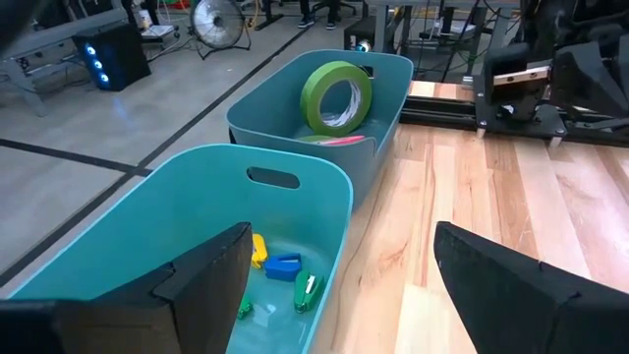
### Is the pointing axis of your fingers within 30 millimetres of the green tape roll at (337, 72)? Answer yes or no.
no

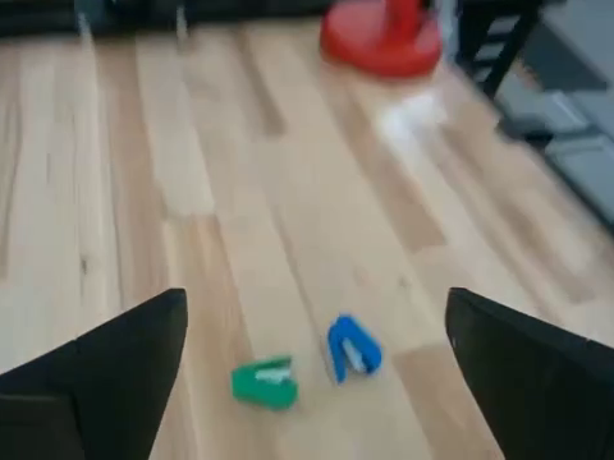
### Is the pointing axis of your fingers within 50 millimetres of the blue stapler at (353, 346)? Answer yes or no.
no

